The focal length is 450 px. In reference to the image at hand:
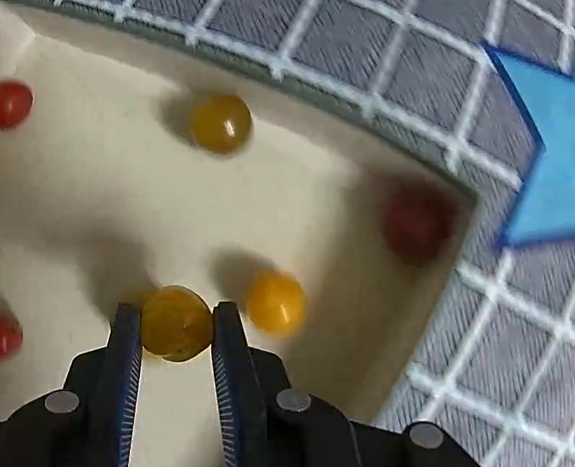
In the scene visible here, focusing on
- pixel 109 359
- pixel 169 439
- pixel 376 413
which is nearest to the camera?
pixel 109 359

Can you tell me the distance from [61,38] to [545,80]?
22.4cm

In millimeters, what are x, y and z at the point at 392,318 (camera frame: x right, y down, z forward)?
(40, 31, 161)

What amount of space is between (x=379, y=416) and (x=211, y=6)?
173 millimetres

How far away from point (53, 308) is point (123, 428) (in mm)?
111

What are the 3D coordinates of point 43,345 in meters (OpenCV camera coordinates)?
(-0.100, 0.050, 0.163)

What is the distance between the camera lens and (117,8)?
17.7 cm

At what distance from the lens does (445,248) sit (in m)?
0.14

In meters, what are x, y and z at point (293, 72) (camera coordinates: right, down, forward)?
(0.004, -0.064, 0.172)

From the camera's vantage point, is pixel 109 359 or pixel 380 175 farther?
pixel 380 175

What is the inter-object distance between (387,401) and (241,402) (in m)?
0.06

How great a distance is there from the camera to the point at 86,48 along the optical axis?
0.17 metres

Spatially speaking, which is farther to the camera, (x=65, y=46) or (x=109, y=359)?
(x=65, y=46)

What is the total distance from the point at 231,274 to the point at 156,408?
6.2 cm

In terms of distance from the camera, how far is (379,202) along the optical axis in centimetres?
16.6

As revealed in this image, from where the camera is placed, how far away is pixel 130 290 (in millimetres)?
165

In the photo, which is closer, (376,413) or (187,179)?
(376,413)

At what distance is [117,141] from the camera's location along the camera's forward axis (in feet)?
0.56

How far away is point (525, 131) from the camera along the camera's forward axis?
0.552 ft

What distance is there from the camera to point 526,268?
0.541 feet

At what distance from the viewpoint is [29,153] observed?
0.17 m

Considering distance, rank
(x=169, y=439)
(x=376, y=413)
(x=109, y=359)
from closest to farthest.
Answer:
1. (x=109, y=359)
2. (x=376, y=413)
3. (x=169, y=439)

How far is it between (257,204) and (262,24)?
0.254 feet
